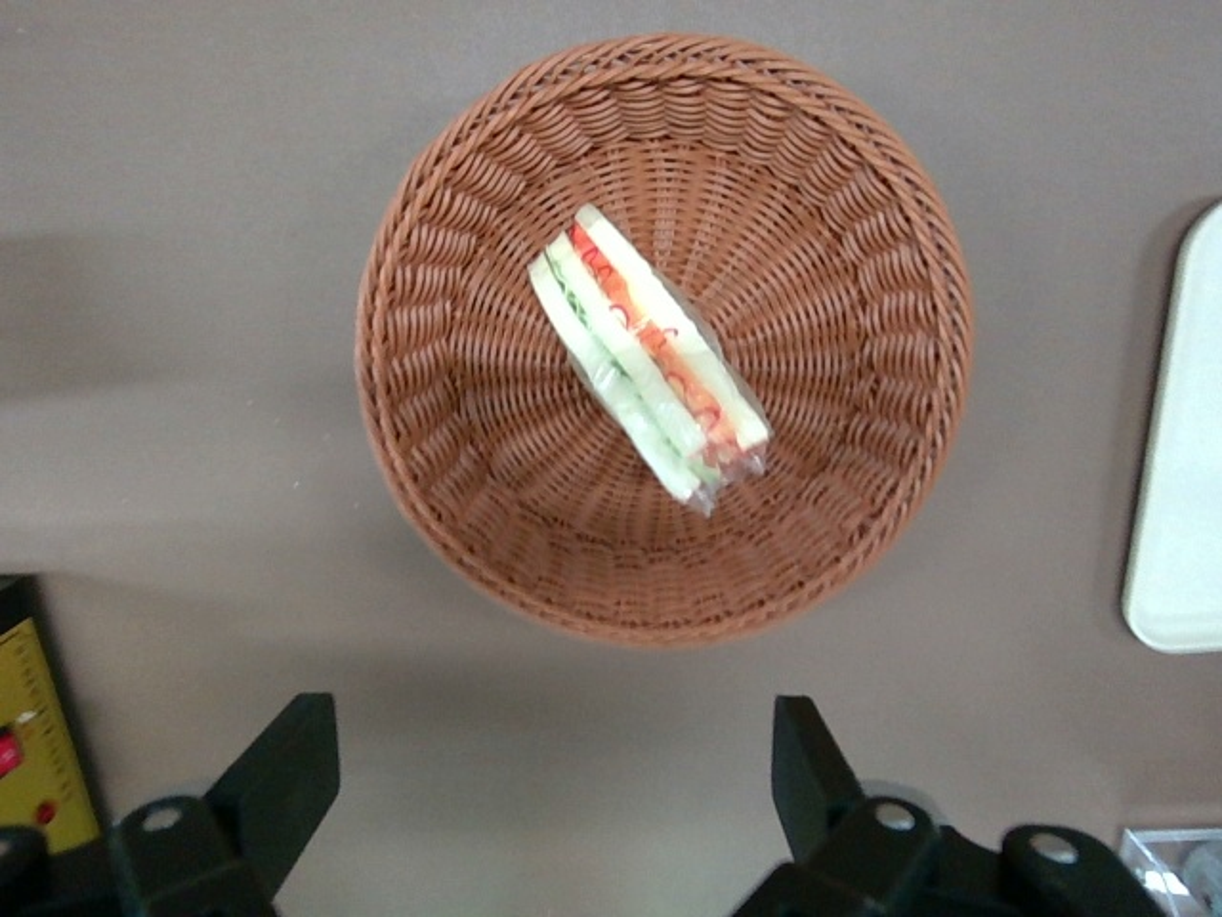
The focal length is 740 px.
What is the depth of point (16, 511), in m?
0.436
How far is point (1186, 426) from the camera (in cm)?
41.4
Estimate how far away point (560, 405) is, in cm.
39.7
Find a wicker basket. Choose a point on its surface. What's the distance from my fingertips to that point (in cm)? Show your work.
Where the fingertips would meet: at (561, 705), depth: about 16.3 cm
Wicker basket: at (749, 176), depth: about 36.4 cm
Ahead = object depth - fingertip depth = 36.4 - 16.3 = 20.1 cm
Right of the fingertips: about 7.8 cm
Down from the fingertips: about -19.6 cm
Straight-line distance = sqrt(ahead^2 + right^2 + down^2) = sqrt(20.1^2 + 7.8^2 + (-19.6)^2) = 29.1 cm
